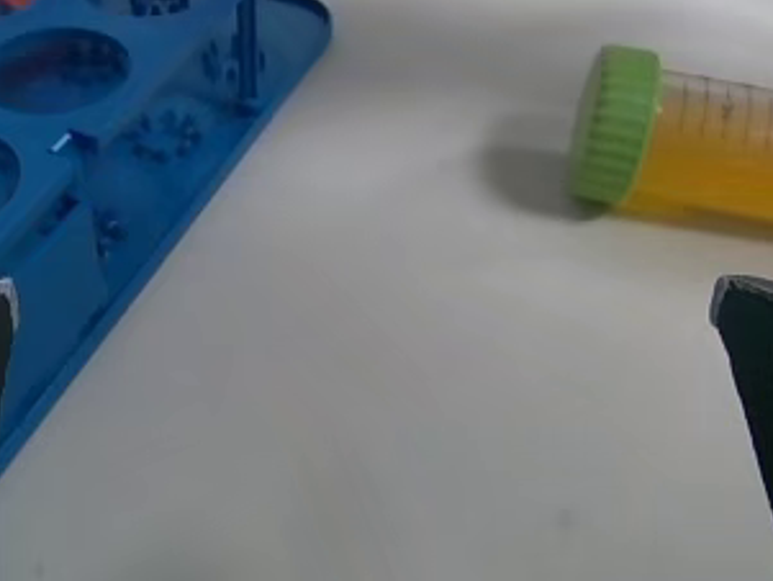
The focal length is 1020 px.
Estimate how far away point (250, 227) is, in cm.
22.1
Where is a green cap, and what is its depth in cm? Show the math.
Location: (622, 86)
Opposite edges: (600, 201), (631, 47)
Size in pixels = sqrt((631 - 600)**2 + (201 - 47)**2) = 157 px
Physical size ~ 3.3 cm
Distance = focal length * physical size / size in pixels = 1020 * 3.3 / 157 = 21.4 cm
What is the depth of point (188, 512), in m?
0.170
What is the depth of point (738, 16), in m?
0.278
